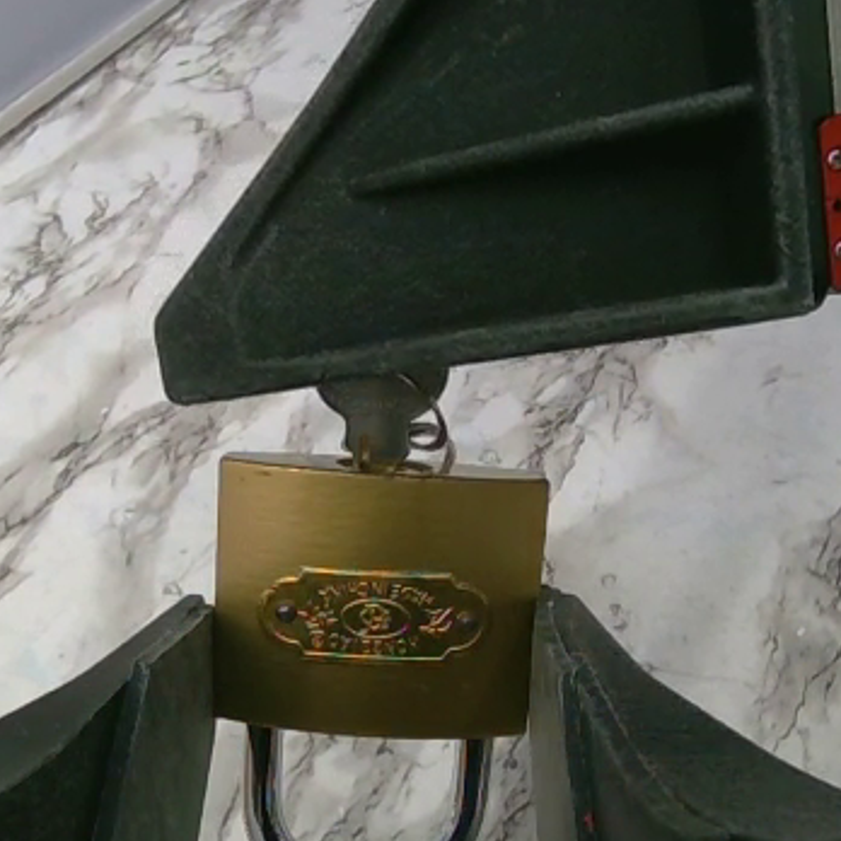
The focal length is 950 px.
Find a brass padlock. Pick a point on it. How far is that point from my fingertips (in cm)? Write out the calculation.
Where the fingertips would meet: at (373, 619), depth ≈ 14.9 cm
Brass padlock: at (375, 590), depth ≈ 13.4 cm
Ahead = object depth − fingertip depth = 13.4 − 14.9 = -1.5 cm
Right of the fingertips ≈ 0.1 cm
Down from the fingertips ≈ -0.6 cm
Distance = √(ahead² + right² + down²) = √((-1.5)² + 0.1² + (-0.6)²) = 1.6 cm
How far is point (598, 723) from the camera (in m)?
0.093
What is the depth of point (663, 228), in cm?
11.5
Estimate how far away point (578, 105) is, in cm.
11.4
